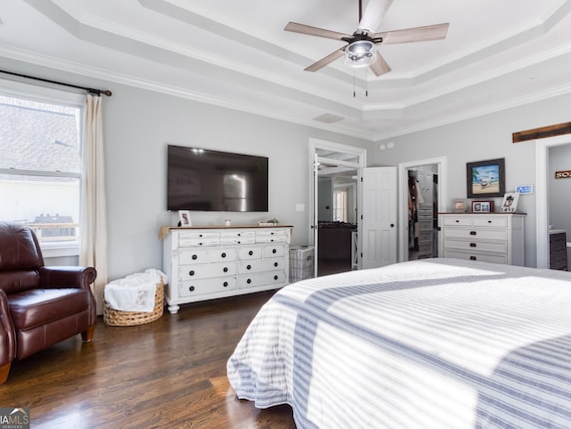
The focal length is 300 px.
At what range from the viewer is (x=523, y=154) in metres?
3.88

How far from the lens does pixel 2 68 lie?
112 inches

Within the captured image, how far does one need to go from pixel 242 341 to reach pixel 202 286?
6.13ft

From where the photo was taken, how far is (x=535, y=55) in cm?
319

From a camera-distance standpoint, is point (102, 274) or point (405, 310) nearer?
point (405, 310)

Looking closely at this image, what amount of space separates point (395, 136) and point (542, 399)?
17.2ft

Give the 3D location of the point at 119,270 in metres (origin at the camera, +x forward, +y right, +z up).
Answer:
(3.34, -1.85, -0.63)

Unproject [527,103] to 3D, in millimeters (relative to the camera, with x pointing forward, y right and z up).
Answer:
(3830, 3121, 1424)

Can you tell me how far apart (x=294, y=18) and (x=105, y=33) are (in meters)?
1.76

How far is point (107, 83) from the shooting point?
3.33 m

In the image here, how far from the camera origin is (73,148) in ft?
10.5

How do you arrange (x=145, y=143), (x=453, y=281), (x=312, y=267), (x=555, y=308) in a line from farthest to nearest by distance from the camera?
(x=312, y=267), (x=145, y=143), (x=453, y=281), (x=555, y=308)

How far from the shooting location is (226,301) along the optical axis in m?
3.77

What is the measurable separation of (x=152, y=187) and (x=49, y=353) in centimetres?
188

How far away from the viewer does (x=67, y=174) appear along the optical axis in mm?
3161

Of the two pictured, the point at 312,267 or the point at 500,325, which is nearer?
the point at 500,325

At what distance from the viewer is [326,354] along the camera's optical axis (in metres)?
1.21

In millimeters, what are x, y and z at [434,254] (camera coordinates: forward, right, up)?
(6798, 3397, -916)

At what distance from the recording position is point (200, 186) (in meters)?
3.83

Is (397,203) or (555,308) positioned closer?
(555,308)

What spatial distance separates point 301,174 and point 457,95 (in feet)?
7.85

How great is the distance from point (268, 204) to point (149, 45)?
94.5 inches

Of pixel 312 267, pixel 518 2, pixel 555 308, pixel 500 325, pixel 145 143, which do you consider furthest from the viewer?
pixel 312 267
